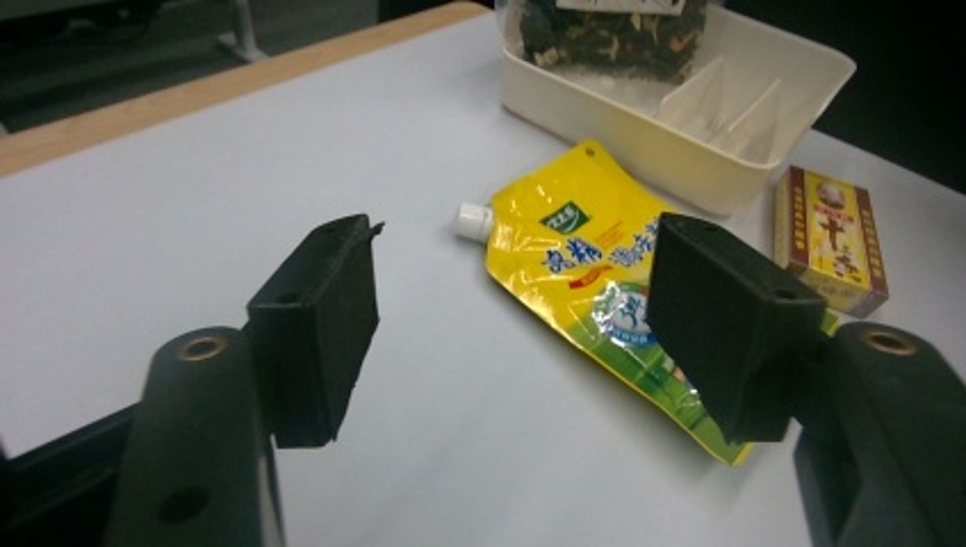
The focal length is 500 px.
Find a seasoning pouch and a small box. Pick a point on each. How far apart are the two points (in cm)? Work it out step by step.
Seasoning pouch: pixel (566, 226), depth ~ 32.0 cm
Small box: pixel (825, 238), depth ~ 32.6 cm
Difference across the image ~ 17.4 cm
Depth difference = 32.6 - 32.0 = 0.6 cm
Distance = sqrt(difference across the image**2 + depth difference**2) = sqrt(17.4**2 + 0.6**2) = 17.4 cm
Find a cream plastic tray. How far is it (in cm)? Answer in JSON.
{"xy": [759, 103], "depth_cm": 36.3}
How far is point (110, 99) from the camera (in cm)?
142.9
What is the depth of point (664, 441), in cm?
23.6
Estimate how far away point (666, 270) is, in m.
0.100
